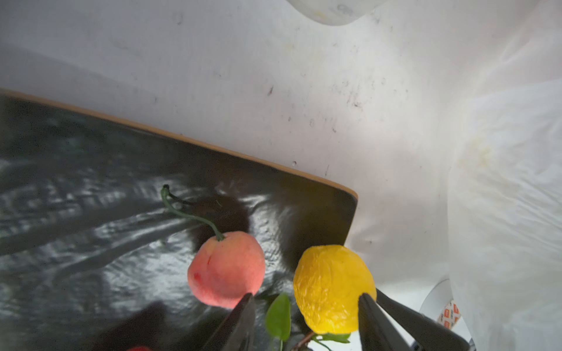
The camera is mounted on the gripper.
Operator: Identify the lemon and give its position relative to the camera as x, y, z in millimeters, using the axes x forward, y left, z up.
Robot: (121, -21, -49)
